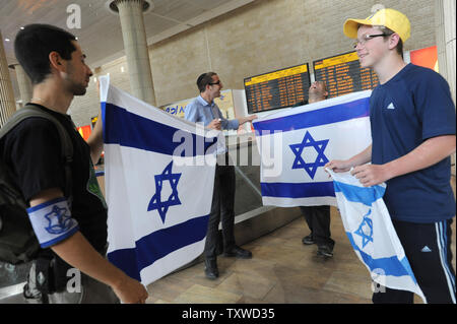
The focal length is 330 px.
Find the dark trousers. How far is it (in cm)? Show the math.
Pixel: (221, 211)
Opposite edges: (214, 259), (226, 166)
Span in pixels = √((226 - 214)² + (259 - 166)²) = 94 px
Actual span ≈ 81.1 cm
Distance = focal length · actual span / span in pixels = 330 · 81.1 / 94 = 284.7 cm
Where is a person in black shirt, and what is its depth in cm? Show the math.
Pixel: (318, 211)
Opposite edges: (316, 81), (320, 254)
Span in pixels = √((320 - 316)² + (254 - 81)²) = 173 px
Actual span ≈ 146.6 cm
Distance = focal length · actual span / span in pixels = 330 · 146.6 / 173 = 279.6 cm
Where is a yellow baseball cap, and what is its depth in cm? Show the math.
Pixel: (381, 20)
Opposite edges: (343, 25), (408, 22)
Span in pixels = √((408 - 343)² + (25 - 22)²) = 65 px
Actual span ≈ 27.4 cm
Distance = focal length · actual span / span in pixels = 330 · 27.4 / 65 = 139.1 cm
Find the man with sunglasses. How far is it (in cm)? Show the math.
Pixel: (221, 174)
Opposite edges: (209, 72), (217, 275)
Span in pixels = √((217 - 209)² + (275 - 72)²) = 203 px
Actual span ≈ 175.8 cm
Distance = focal length · actual span / span in pixels = 330 · 175.8 / 203 = 285.8 cm
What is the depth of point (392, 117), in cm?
133.7
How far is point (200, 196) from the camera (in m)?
1.973
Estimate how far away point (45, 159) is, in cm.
107.3
